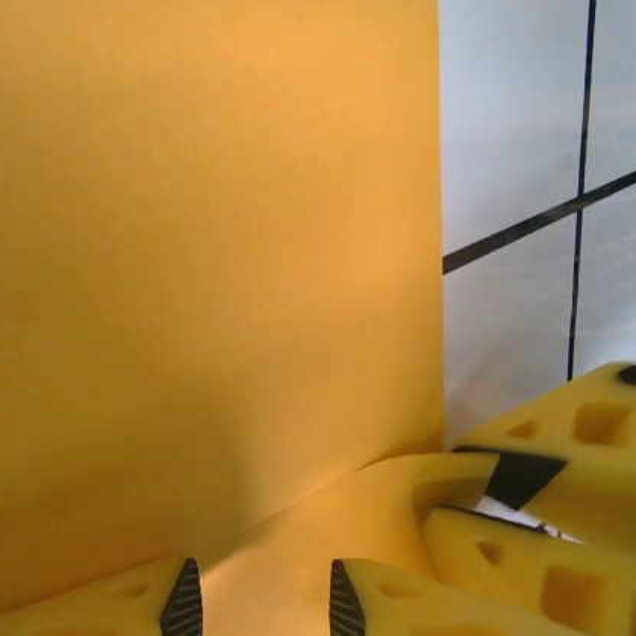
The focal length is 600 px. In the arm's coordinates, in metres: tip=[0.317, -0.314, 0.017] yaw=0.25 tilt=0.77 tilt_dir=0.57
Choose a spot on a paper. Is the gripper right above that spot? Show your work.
Paper: pixel (152, 227)
Spot straight below the gripper: (231, 564)
Gap right in the image ≈ -0.013 m
Gap up in the image ≈ 0.055 m
Image right, in the arm's axes = (cos(yaw), sin(yaw)) = (cos(0.25), sin(0.25)) = (0.969, 0.247)
Image up, in the arm's axes = (-sin(yaw), cos(yaw)) = (-0.247, 0.969)
Move = gap right * image right + gap up * image up = -0.013 * (0.969, 0.247) + 0.055 * (-0.247, 0.969) = (-0.026, 0.050) m
Target = tip + move = (0.317, -0.314) + (-0.026, 0.050) = (0.291, -0.264) m
Length of the move = sqrt((-0.026)^2 + 0.050^2) = 0.056 m
Lined up (within 0.02 m)? 0.056 >= 0.02, so no
